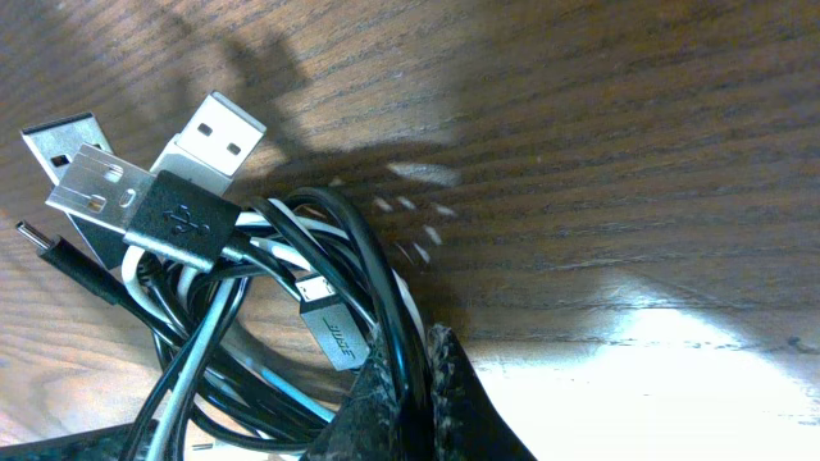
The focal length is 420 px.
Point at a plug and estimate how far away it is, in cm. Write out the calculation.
Pixel: (203, 155)
Edges: (188, 179), (237, 107)
Apparent span = √((237 - 188)² + (179 - 107)²) = 87 px
Physical span ≈ 1.8 cm
Depth = focal length × physical span / apparent span = 420 × 1.8 / 87 = 8.7 cm
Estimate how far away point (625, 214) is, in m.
0.072
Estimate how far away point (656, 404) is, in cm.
8.3
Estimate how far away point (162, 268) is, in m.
0.101
